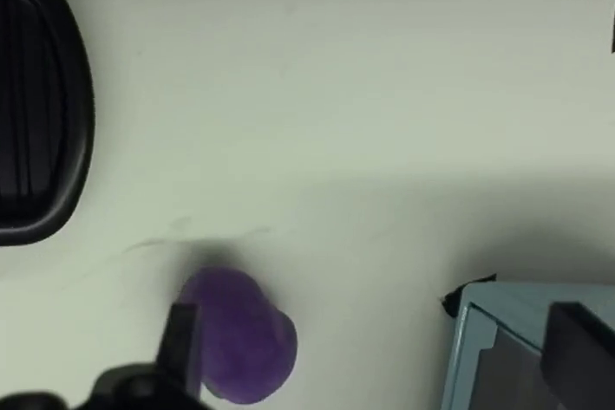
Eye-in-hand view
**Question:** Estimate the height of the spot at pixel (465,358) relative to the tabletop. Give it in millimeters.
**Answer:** 44

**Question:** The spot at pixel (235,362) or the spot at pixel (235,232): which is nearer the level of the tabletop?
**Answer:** spot at pixel (235,232)

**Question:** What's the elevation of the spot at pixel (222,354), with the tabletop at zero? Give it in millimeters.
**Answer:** 60

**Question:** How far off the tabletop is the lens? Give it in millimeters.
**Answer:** 388

